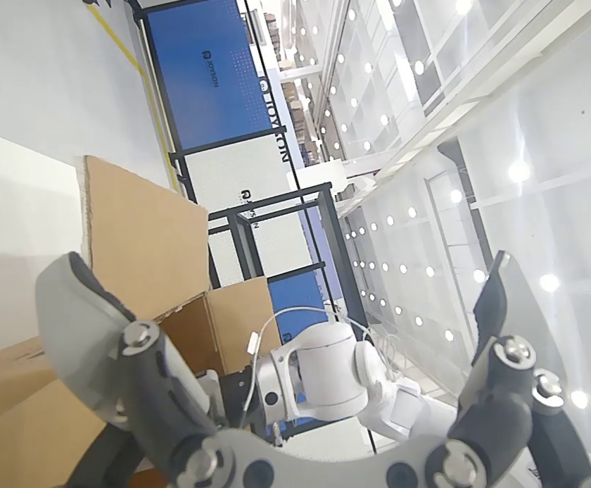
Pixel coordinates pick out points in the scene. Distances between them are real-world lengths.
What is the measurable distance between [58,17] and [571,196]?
5342mm

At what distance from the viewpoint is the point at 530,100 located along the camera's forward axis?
4.19 meters

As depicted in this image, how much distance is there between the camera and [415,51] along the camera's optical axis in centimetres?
525.0

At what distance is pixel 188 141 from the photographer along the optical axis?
10.438 feet

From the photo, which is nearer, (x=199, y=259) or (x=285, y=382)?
(x=285, y=382)

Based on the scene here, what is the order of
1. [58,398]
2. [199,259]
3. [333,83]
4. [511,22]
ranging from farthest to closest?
[333,83] → [511,22] → [199,259] → [58,398]

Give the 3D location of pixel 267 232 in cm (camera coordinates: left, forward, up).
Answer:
(26.3, 320.2, 10.5)

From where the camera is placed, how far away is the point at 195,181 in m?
3.17

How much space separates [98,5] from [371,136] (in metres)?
4.72

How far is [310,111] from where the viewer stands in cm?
609.1

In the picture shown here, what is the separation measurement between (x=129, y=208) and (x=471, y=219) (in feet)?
19.95

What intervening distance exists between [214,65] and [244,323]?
3295 mm

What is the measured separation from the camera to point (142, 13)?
319.8 cm

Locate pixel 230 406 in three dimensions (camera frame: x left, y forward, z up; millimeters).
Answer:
(67, 352, -167)

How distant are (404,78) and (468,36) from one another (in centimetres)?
112.1

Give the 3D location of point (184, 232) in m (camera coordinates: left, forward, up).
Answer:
(0.123, 0.390, 0.013)

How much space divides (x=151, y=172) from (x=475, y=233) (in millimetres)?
4975

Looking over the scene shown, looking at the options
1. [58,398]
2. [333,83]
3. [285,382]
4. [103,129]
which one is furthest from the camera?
[333,83]

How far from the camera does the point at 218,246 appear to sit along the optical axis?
321.6 centimetres

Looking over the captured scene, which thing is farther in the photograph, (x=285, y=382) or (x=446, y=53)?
(x=446, y=53)

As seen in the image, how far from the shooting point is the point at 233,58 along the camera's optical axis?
3.22 m

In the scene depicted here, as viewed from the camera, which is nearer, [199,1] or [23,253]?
[23,253]

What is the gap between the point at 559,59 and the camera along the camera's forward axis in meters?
3.75
